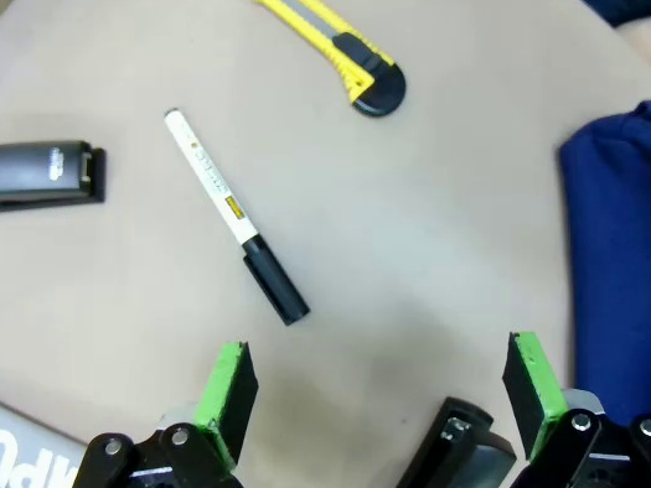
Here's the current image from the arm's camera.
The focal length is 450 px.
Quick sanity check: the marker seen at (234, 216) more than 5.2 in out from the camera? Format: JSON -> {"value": true}
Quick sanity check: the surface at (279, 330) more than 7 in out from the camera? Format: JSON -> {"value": true}
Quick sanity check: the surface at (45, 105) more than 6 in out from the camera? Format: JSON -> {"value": true}
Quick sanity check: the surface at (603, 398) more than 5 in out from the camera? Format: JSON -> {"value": true}
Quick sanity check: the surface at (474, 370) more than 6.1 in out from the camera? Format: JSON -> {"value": true}
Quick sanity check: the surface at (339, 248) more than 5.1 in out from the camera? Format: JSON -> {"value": true}
